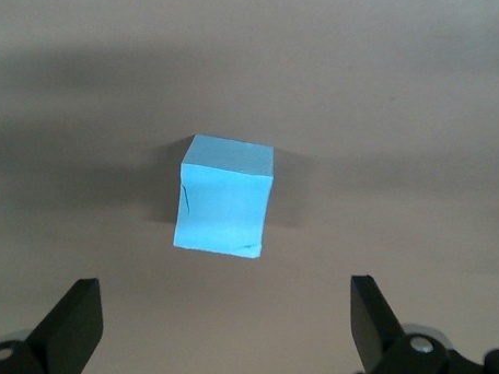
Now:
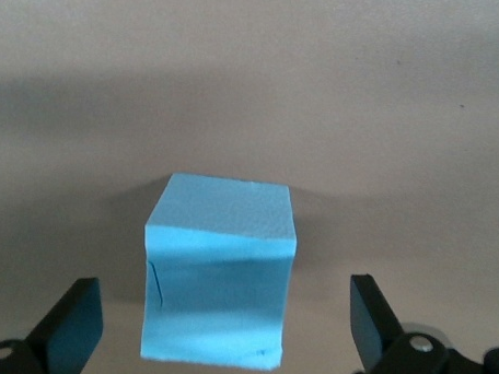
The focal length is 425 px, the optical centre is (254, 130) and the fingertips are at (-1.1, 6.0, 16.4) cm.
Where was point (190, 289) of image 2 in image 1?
[208, 202]
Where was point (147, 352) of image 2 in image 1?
[177, 243]
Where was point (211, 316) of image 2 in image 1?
[219, 218]
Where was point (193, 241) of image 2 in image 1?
[210, 174]
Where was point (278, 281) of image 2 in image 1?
[260, 201]
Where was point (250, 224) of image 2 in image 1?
[245, 166]
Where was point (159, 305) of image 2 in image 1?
[187, 213]
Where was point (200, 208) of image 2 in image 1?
[215, 156]
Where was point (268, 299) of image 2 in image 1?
[254, 212]
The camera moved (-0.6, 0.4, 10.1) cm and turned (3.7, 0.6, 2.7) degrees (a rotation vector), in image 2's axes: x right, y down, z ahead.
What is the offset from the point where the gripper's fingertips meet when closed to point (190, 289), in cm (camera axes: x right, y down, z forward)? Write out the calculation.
Match in image 1: (208, 202)
Lens distortion: small
With the camera's turn undone = (208, 202) rotated by (-3.7, -0.6, -2.7) degrees = (207, 233)
Disparity in y = 233 - 289 = -56 px
Pixels from centre = 233 - 130 = 103 px
Depth = (focal length * move down - pixels from centre * move ahead) / disparity = (425 * 0.4 - 103 * 10.1) / (-56) = (170 - 1040.3) / (-56) = -870.3 / (-56) = 15.5 cm
Right of the camera = (x - centre x) * depth / focal length = (190 - 254) * 15.5 / 425 = -2.3 cm
Down from the camera = (y - centre y) * depth / focal length = (289 - 130) * 15.5 / 425 = 5.8 cm
From the fingertips = (right, down, depth) - fingertips = (-2.3, 5.8, 15.5) - (-1.1, 6.0, 16.4) = (-1.2, -0.2, -0.9) cm
Between the fingers? yes
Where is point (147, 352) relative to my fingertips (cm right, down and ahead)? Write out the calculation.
Match in image 1: (177, 243)
Lens distortion: small
With the camera's turn undone = (177, 243) rotated by (-3.7, -0.6, -2.7) degrees = (177, 277)
Disparity in y = 277 - 352 = -75 px
Pixels from centre = 277 - 130 = 147 px
Depth = (focal length * move down - pixels from centre * move ahead) / disparity = (425 * 0.4 - 147 * 10.1) / (-75) = (170 - 1484.7) / (-75) = -1314.7 / (-75) = 17.5 cm
Right of the camera = (x - centre x) * depth / focal length = (147 - 254) * 17.5 / 425 = -4.4 cm
Down from the camera = (y - centre y) * depth / focal length = (352 - 130) * 17.5 / 425 = 9.1 cm
From the fingertips = (right, down, depth) - fingertips = (-4.4, 9.1, 17.5) - (-1.1, 6.0, 16.4) = (-3.3, 3.1, 1.1) cm
Between the fingers? no
